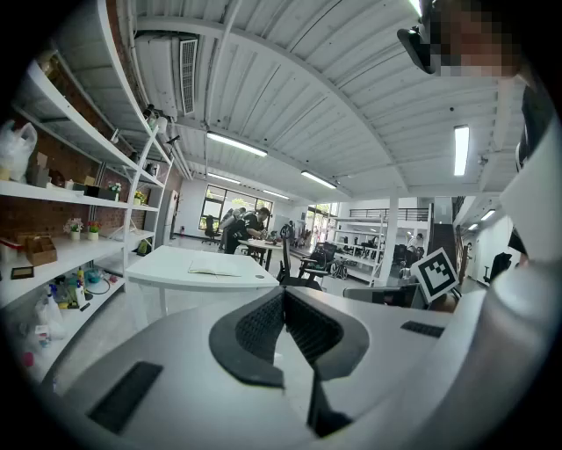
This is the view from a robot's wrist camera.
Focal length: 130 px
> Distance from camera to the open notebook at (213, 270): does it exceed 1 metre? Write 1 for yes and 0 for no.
0
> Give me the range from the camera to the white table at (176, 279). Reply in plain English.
I'd estimate 0.5 metres.
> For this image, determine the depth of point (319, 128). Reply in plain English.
Point (319, 128) sits about 2.0 metres away.
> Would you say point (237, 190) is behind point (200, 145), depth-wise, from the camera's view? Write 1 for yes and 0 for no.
1
